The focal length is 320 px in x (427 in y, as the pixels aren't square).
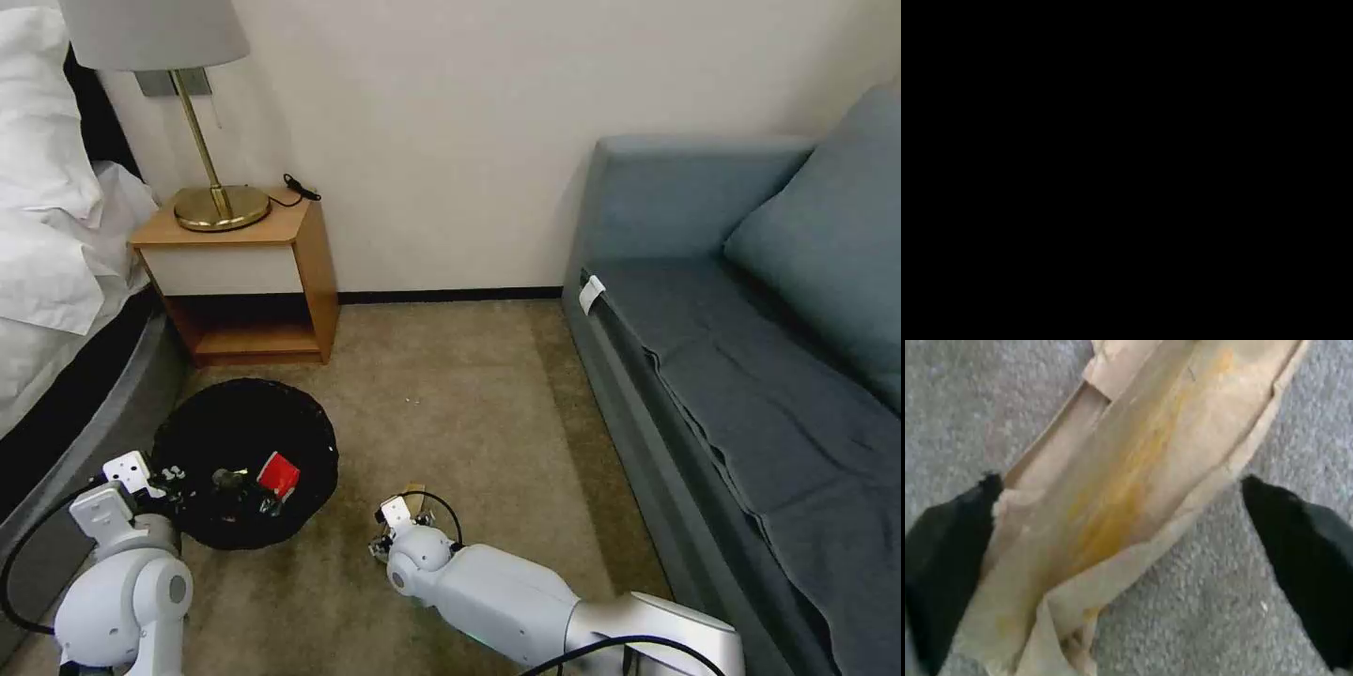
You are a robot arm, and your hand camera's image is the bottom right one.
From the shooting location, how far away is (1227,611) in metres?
0.157

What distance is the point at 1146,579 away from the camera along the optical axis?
150 millimetres

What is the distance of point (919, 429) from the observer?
5.26 inches

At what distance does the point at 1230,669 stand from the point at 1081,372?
0.420 ft

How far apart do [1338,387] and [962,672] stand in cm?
21.9

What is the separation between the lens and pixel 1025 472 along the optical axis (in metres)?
0.138

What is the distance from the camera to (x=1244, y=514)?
16.3 cm

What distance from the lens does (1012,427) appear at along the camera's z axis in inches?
5.61

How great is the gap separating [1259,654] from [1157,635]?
5.0 centimetres

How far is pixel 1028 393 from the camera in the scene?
146 millimetres

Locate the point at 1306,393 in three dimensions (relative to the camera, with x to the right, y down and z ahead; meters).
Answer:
(0.096, -0.047, 0.178)

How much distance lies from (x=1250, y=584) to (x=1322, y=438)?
0.242ft

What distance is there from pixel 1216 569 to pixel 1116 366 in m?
0.086

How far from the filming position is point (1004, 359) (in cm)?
14.5

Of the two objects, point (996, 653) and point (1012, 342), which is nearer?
point (996, 653)

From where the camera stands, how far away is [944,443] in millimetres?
135

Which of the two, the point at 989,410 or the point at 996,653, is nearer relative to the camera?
the point at 996,653

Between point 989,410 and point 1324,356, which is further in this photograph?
point 1324,356

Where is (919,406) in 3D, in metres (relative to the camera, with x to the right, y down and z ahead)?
(-0.097, -0.035, 0.134)

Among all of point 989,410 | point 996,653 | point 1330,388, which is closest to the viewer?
point 996,653

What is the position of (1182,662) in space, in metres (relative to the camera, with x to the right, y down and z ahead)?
(0.024, 0.053, 0.149)

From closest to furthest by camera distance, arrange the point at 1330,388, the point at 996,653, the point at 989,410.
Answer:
the point at 996,653, the point at 989,410, the point at 1330,388

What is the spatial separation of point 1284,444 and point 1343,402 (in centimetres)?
4.2
